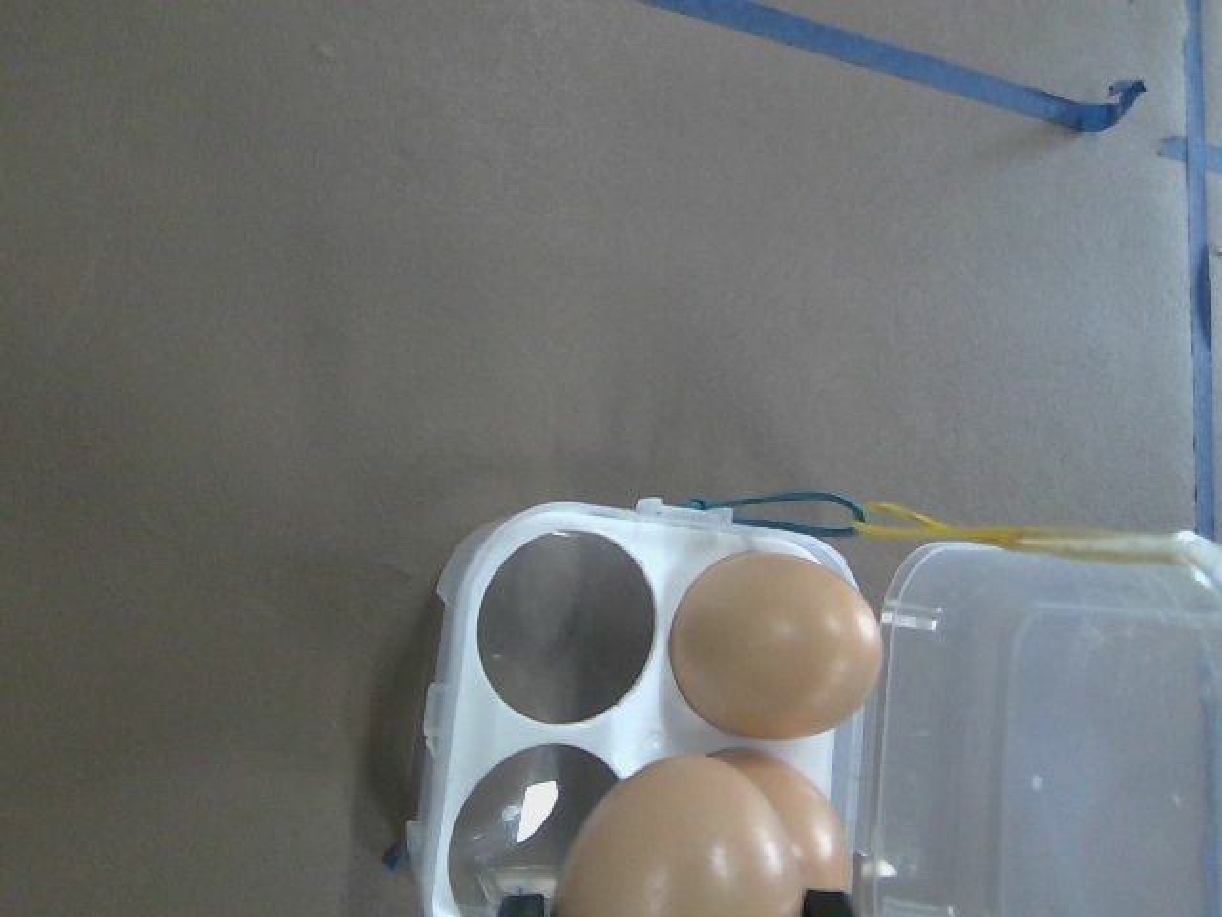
the egg located at <774, 639> est. width: 1.8 inches
the egg located at <774, 639> z-depth: 7.5 inches
